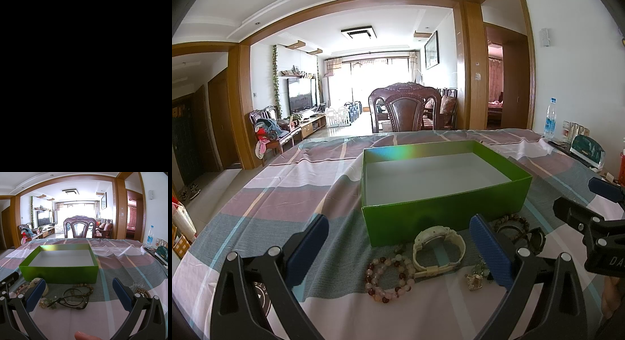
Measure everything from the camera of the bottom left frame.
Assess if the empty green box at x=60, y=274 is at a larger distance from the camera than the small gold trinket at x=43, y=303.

yes

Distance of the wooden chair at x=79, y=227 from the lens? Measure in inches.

40 in

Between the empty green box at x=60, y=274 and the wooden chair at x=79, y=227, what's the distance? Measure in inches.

35 in

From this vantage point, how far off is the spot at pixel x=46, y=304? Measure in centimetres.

17 cm

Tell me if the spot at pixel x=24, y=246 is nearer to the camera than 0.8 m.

yes

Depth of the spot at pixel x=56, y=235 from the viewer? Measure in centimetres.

400 cm

